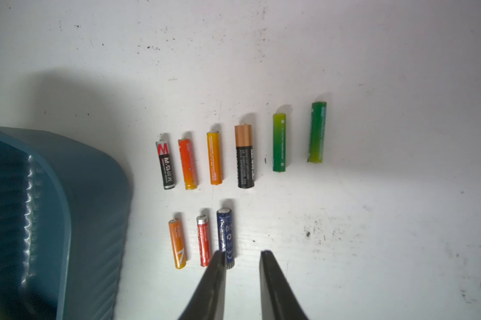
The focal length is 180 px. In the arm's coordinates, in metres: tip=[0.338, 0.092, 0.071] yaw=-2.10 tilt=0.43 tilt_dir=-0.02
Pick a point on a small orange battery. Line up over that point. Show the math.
Small orange battery: pixel (175, 225)
Going straight down, the gripper lands at: (254, 212)
Error right in the picture ≈ -0.073 m
Error up in the picture ≈ -0.015 m
Picture right, in the arm's axes = (cos(yaw), sin(yaw)) = (cos(-2.10), sin(-2.10)) = (-0.505, -0.863)
Picture up, in the arm's axes = (-sin(yaw), cos(yaw)) = (0.863, -0.505)
Move = error right · picture right + error up · picture up = -0.073 · (-0.505, -0.863) + (-0.015) · (0.863, -0.505) = (0.024, 0.071) m
Target = tip + move = (0.338, 0.092) + (0.024, 0.071) = (0.362, 0.163) m
Length of the move = √(0.024² + 0.071²) = 0.075 m
Lined up already (within 0.02 m)? 0.075 ≥ 0.02, so no
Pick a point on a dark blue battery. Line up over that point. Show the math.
Dark blue battery: pixel (224, 214)
Going straight down, the gripper lands at: (254, 212)
Error right in the picture ≈ -0.025 m
Error up in the picture ≈ 0.001 m
Picture right, in the arm's axes = (cos(yaw), sin(yaw)) = (cos(-2.10), sin(-2.10)) = (-0.505, -0.863)
Picture up, in the arm's axes = (-sin(yaw), cos(yaw)) = (0.863, -0.505)
Move = error right · picture right + error up · picture up = -0.025 · (-0.505, -0.863) + 0.001 · (0.863, -0.505) = (0.013, 0.021) m
Target = tip + move = (0.338, 0.092) + (0.013, 0.021) = (0.351, 0.113) m
Length of the move = √(0.013² + 0.021²) = 0.025 m
Lined up already (within 0.02 m)? 0.025 ≥ 0.02, so no
